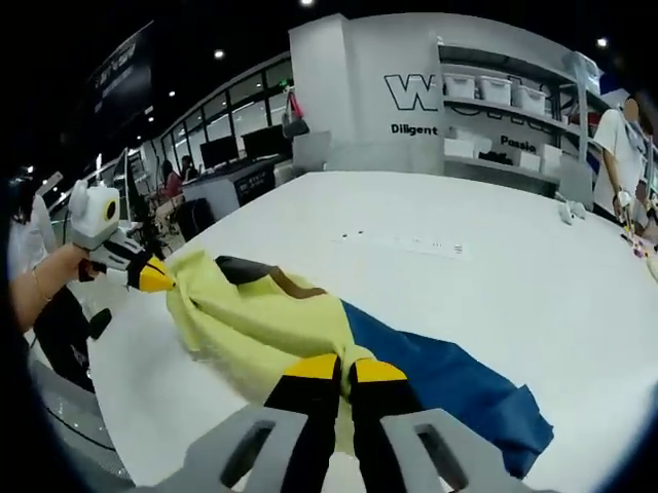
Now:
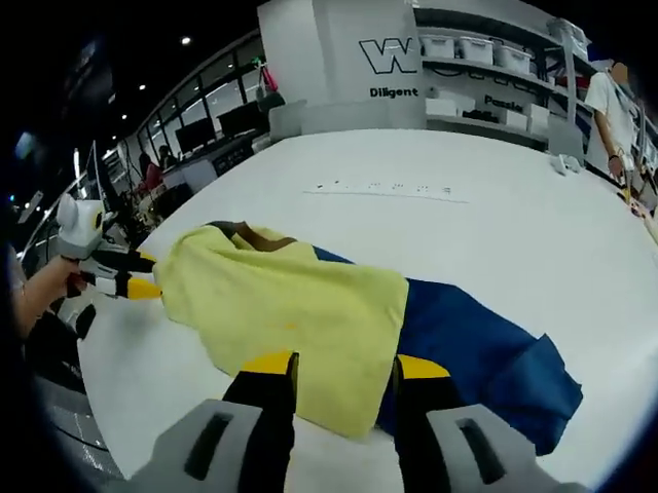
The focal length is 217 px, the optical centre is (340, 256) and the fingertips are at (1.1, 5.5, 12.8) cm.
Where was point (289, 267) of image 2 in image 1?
[316, 314]
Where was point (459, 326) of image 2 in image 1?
[452, 376]
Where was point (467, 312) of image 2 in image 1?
[460, 365]
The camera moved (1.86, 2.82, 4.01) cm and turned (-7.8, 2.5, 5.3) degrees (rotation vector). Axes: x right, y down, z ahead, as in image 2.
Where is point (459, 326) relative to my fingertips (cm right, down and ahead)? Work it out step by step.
In image 1: (452, 376)
Lens distortion: too large to triangulate
Estimated depth ≈ 14.9 cm
Right of the camera ≈ 9.5 cm
Down from the camera ≈ 5.6 cm
From the fingertips = (right, down, depth) − fingertips = (9.5, 5.6, 14.9) − (1.1, 5.5, 12.8) = (8.4, 0.1, 2.1) cm
If I closed now, would that point be between the fingertips? no
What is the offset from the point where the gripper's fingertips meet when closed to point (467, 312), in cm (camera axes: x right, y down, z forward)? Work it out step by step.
In image 1: (460, 365)
Lens distortion: too large to triangulate
Estimated depth ≈ 15.5 cm
Right of the camera ≈ 10.6 cm
Down from the camera ≈ 4.7 cm
From the fingertips = (right, down, depth) − fingertips = (10.6, 4.7, 15.5) − (1.1, 5.5, 12.8) = (9.5, -0.8, 2.7) cm
If I closed now, would that point be between the fingertips? no
